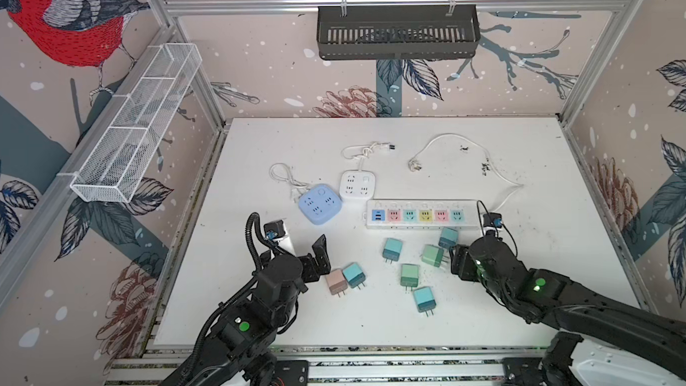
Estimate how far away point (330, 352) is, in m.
0.811
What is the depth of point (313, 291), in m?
0.873
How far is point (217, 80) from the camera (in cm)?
115.6
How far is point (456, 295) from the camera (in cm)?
85.8
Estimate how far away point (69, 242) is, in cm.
68.1
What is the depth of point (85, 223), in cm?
71.9
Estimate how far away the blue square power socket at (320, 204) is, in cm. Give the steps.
Edge pixels: (306, 218), (333, 191)
True size ≈ 10.4 cm
Size in pixels = √((333 - 306)² + (218 - 191)²) = 38 px
Focal length ≈ 360 px
Depth = focal length × true size / size in pixels = 360 × 10.4 / 38 = 98.5 cm
